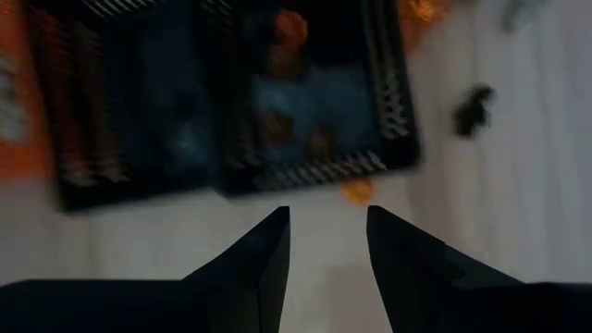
Query: Give me the depth of the spot at [1, 252]. Roughly is fine. Write numbers in words.
Result: Twenty-six centimetres.
Query: Along the viewing direction, how far away is the spot at [539, 149]? Roughly is fine. Write numbers in words.
Result: Twenty centimetres.
Query: How far from the camera would you say the spot at [326, 229] is? Roughly is fine. Write numbers in words.
Result: Twenty-two centimetres.
